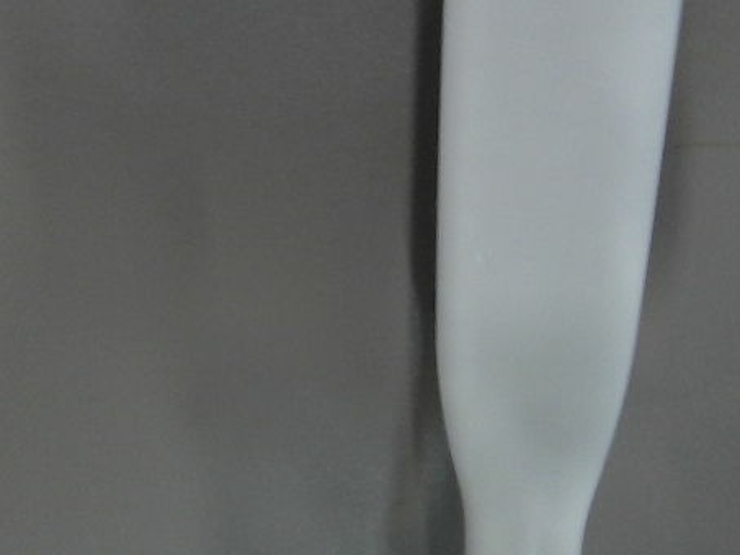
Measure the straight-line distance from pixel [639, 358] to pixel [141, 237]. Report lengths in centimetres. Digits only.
13.5
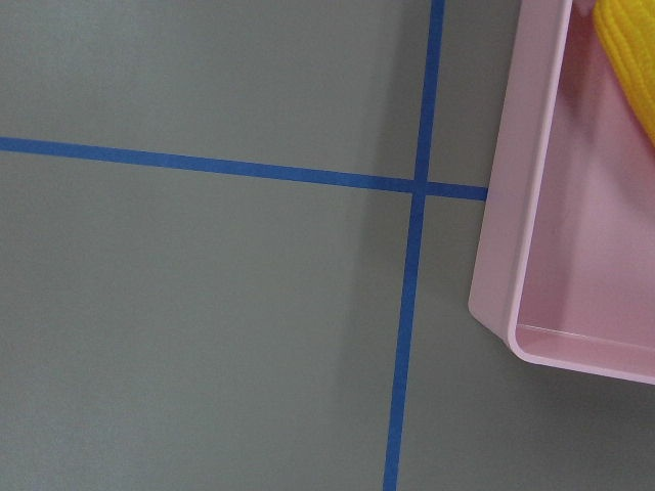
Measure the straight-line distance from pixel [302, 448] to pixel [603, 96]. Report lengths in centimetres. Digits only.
34.3
